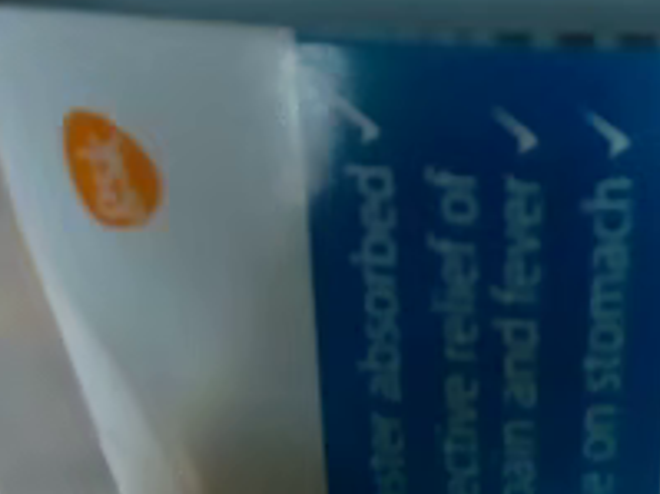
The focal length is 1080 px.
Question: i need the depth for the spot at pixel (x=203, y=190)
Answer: 0.048 metres.

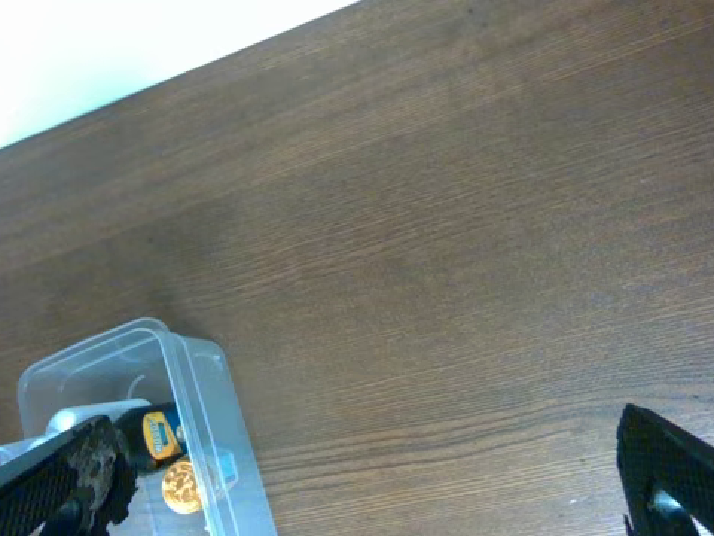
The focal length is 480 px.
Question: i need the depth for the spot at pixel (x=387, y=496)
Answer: 0.378 metres.

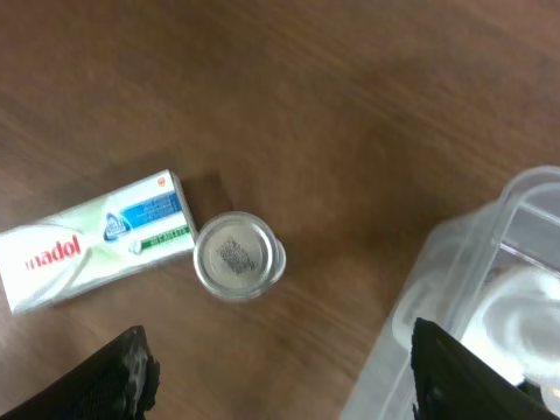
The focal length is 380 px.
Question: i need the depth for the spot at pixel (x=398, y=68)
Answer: 0.273 metres.

